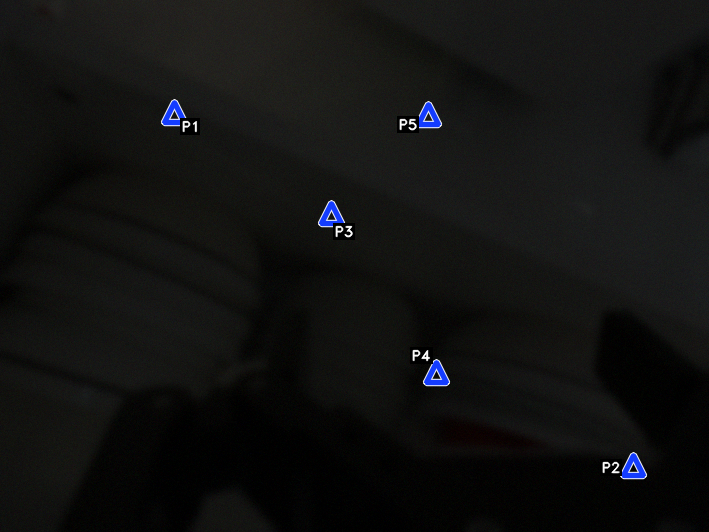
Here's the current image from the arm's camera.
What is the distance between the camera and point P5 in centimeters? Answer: 67.2
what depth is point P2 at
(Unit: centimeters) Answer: 9.1
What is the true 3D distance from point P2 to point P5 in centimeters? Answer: 62.3
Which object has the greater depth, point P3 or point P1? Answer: point P3
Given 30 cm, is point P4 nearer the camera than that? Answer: No.
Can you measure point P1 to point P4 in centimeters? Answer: 26.5
